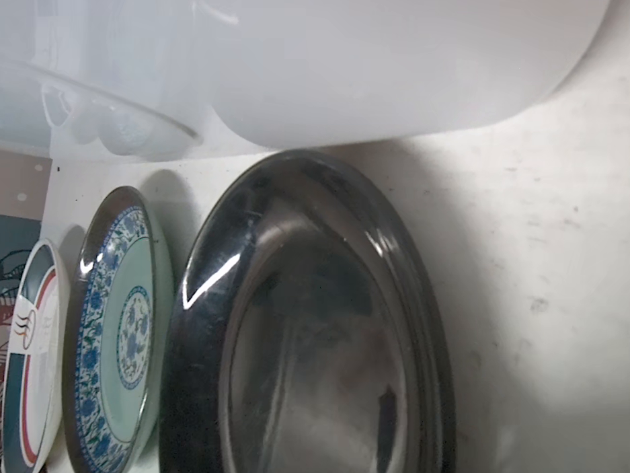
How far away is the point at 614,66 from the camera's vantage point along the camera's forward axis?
3.18 inches

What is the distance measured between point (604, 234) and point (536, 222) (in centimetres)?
1.5

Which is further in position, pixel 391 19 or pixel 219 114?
pixel 219 114

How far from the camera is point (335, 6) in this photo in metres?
0.064

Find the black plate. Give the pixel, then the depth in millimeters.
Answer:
(306,355), 144 millimeters

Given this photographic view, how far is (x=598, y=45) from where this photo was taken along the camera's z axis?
0.277ft

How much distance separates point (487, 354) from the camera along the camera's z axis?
0.100 meters

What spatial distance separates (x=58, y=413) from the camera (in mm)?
364

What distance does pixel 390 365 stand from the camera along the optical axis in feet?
0.373

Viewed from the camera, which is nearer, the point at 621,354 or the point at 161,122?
the point at 621,354

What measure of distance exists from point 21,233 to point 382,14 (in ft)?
2.148

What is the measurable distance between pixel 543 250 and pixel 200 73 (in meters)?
0.074

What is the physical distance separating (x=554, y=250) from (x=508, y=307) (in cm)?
1.6

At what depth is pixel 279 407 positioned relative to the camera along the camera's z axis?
0.507 ft

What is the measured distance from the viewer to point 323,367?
0.137 m

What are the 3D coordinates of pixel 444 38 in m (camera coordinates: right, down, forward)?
(0.022, -0.031, 0.073)

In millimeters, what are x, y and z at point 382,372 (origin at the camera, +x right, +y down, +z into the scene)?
(18, 33, 116)

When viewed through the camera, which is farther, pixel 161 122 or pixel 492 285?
pixel 161 122
